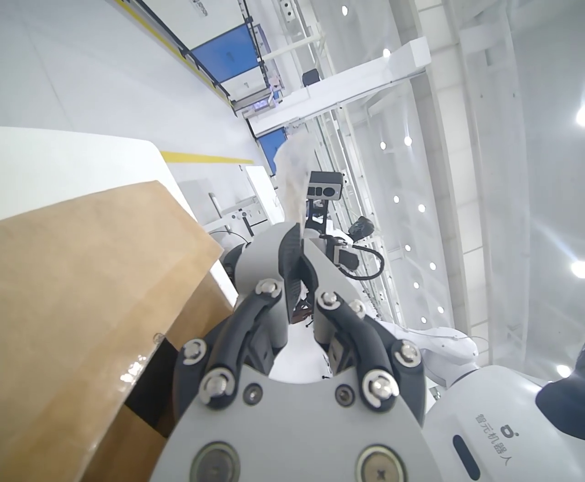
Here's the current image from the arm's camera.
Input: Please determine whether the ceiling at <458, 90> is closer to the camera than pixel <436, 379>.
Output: nope
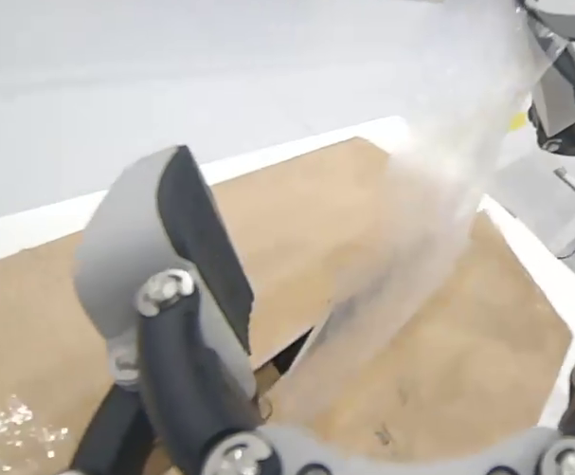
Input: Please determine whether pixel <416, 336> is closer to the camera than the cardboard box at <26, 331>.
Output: nope
